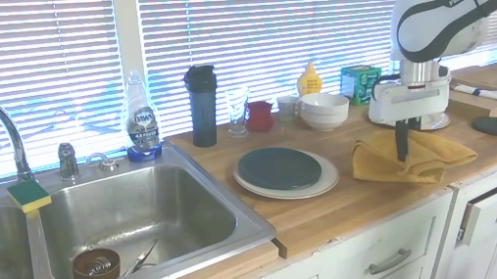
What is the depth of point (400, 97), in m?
0.816
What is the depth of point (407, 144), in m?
0.859
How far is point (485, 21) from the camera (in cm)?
70.1
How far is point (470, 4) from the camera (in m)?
0.605
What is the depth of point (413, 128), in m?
0.856
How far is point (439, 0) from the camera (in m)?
0.639
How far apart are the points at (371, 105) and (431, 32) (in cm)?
19.8
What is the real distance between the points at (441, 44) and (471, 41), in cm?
9.3
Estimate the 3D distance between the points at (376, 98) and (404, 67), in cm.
8.3
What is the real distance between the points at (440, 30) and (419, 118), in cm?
25.8
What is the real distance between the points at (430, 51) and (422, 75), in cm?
13.4
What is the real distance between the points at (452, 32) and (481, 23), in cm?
11.2
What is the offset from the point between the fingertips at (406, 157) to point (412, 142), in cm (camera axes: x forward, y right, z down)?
-1.8, 0.5, -3.3
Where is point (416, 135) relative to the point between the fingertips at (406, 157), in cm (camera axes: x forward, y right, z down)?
-1.9, 1.3, -4.8
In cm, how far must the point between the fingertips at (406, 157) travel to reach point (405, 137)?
5.5
